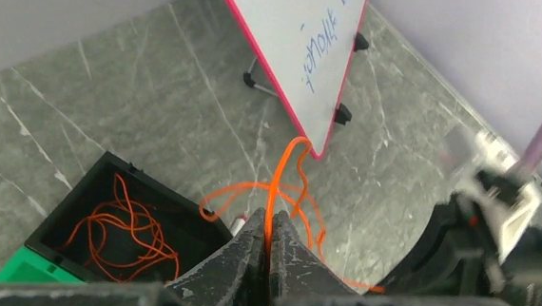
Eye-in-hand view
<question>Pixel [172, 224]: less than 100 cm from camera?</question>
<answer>Yes</answer>
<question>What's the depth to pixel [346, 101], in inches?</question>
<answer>About 26.1 in</answer>
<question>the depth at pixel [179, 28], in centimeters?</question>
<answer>About 64.0 cm</answer>
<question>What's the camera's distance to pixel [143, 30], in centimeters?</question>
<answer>About 62.0 cm</answer>
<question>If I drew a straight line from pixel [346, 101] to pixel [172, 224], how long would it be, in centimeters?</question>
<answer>About 33.8 cm</answer>
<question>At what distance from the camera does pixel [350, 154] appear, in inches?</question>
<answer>About 24.4 in</answer>
